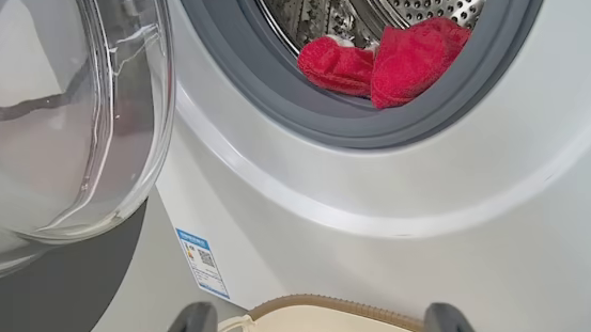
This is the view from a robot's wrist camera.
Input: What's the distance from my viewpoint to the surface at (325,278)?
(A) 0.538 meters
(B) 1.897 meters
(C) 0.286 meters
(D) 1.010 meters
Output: A
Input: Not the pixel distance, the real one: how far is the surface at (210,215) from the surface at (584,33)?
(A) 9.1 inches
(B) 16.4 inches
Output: B
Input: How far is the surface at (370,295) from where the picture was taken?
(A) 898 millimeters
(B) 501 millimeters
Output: B
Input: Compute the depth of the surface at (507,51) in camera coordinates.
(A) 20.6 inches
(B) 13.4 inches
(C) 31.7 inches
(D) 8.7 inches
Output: B
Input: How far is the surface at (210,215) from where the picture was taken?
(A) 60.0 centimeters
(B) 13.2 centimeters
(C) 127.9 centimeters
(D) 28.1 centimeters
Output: A
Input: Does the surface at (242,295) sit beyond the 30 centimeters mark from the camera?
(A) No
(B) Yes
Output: B
